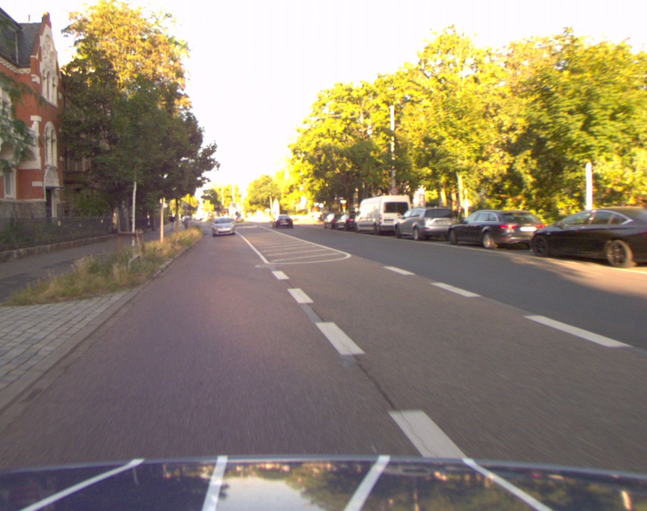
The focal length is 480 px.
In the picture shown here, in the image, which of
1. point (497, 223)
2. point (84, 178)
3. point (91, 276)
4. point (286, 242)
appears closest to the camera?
point (91, 276)

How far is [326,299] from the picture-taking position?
324 inches

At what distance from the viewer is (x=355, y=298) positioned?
8.30 metres

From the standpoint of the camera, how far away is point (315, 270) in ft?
38.7

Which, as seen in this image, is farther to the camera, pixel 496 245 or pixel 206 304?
pixel 496 245

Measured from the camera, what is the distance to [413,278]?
10.5 meters

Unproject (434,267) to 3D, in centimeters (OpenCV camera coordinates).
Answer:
(245, 23, 1239)

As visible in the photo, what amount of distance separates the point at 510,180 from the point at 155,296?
28027mm

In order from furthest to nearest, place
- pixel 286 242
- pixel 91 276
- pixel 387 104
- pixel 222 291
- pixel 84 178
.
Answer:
pixel 387 104 > pixel 84 178 > pixel 286 242 > pixel 91 276 > pixel 222 291

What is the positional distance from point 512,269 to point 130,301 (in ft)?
27.4

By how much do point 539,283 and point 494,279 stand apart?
0.84m

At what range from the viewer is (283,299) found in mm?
8194

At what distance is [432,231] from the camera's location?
24850 mm

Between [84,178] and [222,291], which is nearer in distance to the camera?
[222,291]

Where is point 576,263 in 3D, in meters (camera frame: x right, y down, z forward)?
(5.84, 0.11, 13.19)

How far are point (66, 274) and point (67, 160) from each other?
27.5 metres

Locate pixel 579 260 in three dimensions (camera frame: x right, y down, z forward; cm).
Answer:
(622, 4, 1391)

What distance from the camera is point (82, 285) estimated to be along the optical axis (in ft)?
29.8

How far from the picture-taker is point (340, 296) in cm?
847

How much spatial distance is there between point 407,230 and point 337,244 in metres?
7.79

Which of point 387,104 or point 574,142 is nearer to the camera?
point 574,142

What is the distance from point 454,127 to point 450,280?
1715 cm

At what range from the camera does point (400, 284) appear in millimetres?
9593
